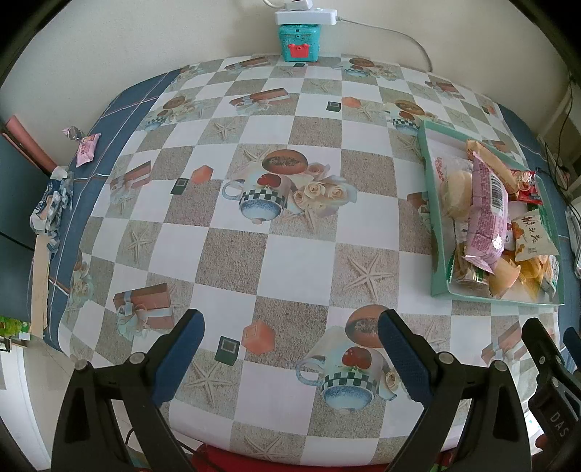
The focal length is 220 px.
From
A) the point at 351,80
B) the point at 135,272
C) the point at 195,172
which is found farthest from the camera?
the point at 351,80

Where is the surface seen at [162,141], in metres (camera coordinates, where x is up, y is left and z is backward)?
(0.173, 0.203, -0.283)

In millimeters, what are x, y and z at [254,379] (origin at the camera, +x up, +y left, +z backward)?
(-113, 31, -170)

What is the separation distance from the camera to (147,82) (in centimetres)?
39.3

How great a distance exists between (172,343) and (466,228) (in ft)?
0.85

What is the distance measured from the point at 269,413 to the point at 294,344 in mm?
69

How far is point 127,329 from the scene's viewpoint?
19.3cm

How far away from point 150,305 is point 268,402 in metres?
0.15

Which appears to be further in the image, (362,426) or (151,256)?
(151,256)

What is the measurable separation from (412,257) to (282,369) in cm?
16.2

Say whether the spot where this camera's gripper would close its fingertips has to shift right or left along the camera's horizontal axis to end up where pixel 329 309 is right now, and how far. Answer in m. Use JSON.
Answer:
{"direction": "right", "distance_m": 0.036}

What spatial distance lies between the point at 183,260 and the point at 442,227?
10.64 inches

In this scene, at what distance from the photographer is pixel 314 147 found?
249 millimetres

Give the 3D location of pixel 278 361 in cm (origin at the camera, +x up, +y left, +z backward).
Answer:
(-9.6, 1.0, -17.5)

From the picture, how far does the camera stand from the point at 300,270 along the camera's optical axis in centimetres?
20.3

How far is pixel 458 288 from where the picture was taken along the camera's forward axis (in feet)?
0.58

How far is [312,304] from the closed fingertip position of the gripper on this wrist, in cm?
6.6

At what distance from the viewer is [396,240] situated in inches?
8.06

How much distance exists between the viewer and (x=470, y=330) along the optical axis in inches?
6.49

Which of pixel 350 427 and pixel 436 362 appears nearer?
pixel 436 362

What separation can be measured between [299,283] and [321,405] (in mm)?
114

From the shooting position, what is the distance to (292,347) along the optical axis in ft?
0.59

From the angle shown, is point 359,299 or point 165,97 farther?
point 165,97

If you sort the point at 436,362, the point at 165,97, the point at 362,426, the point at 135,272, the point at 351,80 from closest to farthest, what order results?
the point at 436,362, the point at 362,426, the point at 135,272, the point at 351,80, the point at 165,97

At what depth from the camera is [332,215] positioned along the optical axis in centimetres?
21.8

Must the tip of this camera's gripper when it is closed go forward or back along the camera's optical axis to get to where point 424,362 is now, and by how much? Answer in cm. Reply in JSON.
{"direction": "back", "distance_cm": 6.8}

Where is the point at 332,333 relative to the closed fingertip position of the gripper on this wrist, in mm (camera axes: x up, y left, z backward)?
(-38, -37, -52)
